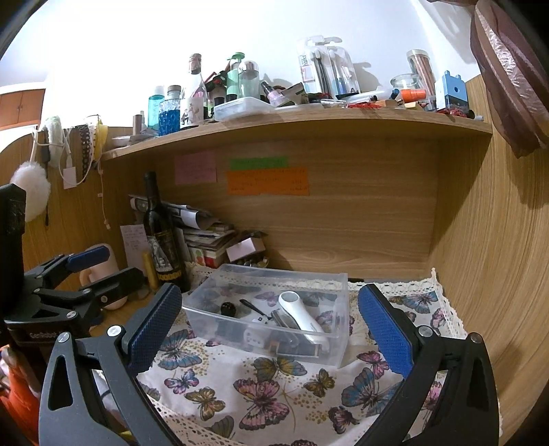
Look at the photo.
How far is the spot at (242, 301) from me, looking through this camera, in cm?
42.7 centimeters
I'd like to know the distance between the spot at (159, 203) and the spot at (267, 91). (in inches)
12.8 inches
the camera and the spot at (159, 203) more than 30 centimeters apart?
yes
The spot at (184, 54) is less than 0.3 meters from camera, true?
no
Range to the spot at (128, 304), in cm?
41.5 centimeters
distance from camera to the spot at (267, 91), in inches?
14.0 inches
